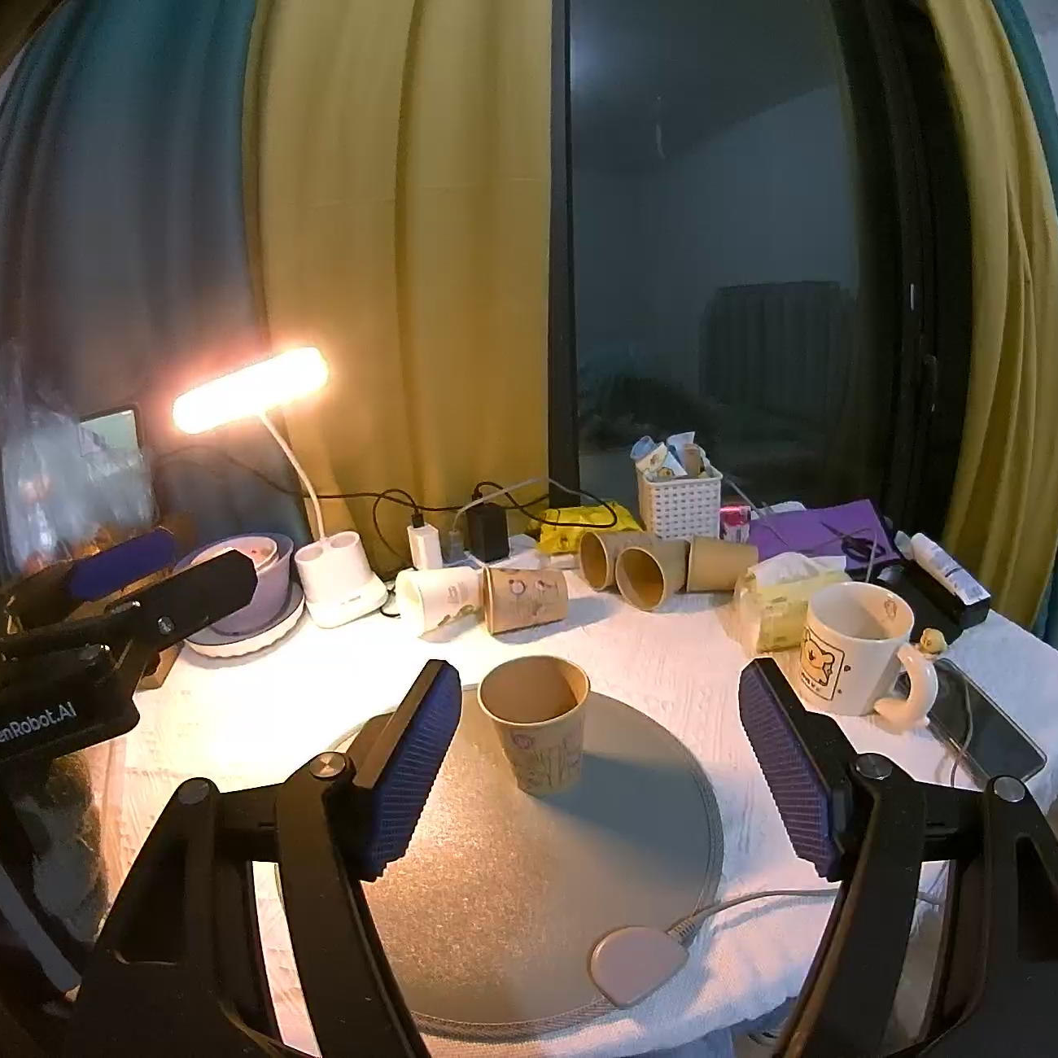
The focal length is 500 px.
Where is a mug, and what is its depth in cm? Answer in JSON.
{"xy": [857, 648], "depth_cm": 34.6}
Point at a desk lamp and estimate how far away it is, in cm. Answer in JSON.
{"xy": [342, 589], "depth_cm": 56.3}
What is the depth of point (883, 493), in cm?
109.1
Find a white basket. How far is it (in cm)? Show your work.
Pixel: (676, 504)
Endpoints: (639, 503), (720, 500)
Span in pixels = sqrt((720 - 639)**2 + (503 - 500)**2) = 81 px
Real span ~ 10.5 cm
Distance = focal length * real span / span in pixels = 500 * 10.5 / 81 = 64.8 cm
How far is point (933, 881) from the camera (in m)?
0.211
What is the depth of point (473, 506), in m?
0.614
